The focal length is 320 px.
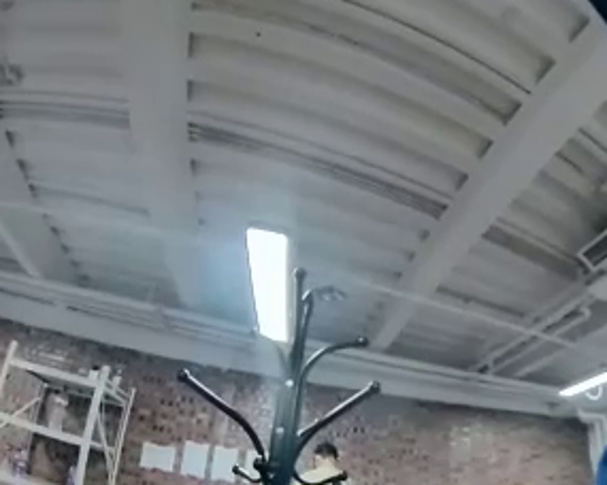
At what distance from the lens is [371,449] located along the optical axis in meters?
2.532

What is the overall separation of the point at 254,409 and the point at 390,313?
1.501 meters

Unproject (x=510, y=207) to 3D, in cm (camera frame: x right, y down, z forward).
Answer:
(115.5, -27.9, 167.4)

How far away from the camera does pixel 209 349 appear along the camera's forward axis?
306.7 cm

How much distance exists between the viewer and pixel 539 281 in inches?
78.45

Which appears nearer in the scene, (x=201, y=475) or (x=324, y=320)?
(x=201, y=475)

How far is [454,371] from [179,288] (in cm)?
249.8

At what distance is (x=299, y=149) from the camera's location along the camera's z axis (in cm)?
187.2

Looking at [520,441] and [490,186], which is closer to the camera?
[490,186]

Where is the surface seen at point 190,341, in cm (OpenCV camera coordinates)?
(-109.1, 85.3, 310.5)

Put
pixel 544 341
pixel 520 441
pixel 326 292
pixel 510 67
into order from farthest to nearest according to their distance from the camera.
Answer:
pixel 520 441 → pixel 544 341 → pixel 326 292 → pixel 510 67

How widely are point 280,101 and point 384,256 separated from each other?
1205 millimetres

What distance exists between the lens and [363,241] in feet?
7.415

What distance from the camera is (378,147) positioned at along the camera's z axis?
68.00 inches

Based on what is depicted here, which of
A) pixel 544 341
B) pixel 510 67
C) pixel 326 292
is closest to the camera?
pixel 510 67

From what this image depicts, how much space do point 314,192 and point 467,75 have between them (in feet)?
3.467

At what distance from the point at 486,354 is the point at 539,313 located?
0.933 meters

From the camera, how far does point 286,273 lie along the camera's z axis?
1728mm

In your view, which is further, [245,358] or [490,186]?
[245,358]

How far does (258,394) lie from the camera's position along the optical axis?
2841mm

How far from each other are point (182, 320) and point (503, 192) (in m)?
2.599

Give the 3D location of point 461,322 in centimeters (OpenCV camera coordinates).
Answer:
(140.6, 68.5, 264.6)

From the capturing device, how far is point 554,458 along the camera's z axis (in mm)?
2382
